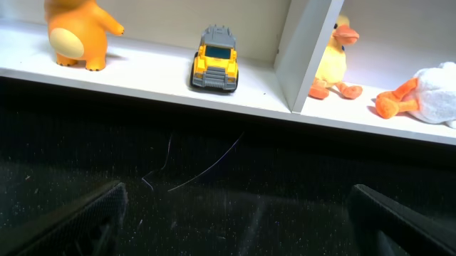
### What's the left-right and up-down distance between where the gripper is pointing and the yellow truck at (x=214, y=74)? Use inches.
0.7 inches to the left, then 0.2 inches up.

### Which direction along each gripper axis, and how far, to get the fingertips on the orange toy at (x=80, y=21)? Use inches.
7.2 inches to the left, then 2.7 inches up, then 9.1 inches forward.

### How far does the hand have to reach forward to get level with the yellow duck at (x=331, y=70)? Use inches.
Roughly 12.0 inches.

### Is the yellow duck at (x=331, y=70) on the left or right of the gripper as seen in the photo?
Right.

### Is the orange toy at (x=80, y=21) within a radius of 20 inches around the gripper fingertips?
Yes.

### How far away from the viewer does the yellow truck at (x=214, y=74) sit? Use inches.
Roughly 11.8 inches.

